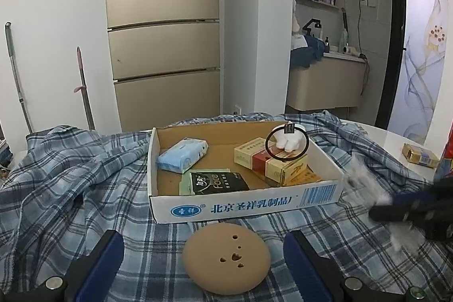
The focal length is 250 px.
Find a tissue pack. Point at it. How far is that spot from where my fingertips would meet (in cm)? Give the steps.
Where the fingertips would meet: at (203, 230), depth ~ 13.1 cm
Tissue pack: at (187, 152), depth ~ 34.8 cm
Forward = object depth - fingertip depth = 34.8 - 13.1 = 21.7 cm
Right of the fingertips ~ -2.4 cm
Down from the fingertips ~ -5.5 cm
Straight-line distance = sqrt(forward**2 + right**2 + down**2) = sqrt(21.7**2 + (-2.4)**2 + (-5.5)**2) = 22.5 cm
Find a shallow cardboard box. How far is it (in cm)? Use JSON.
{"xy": [169, 208], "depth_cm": 25.1}
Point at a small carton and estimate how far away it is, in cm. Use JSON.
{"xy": [251, 155], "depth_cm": 32.0}
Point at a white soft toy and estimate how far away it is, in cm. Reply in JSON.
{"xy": [293, 141], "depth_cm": 29.9}
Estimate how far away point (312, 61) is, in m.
1.333
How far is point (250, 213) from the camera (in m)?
0.272
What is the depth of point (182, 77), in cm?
111.7
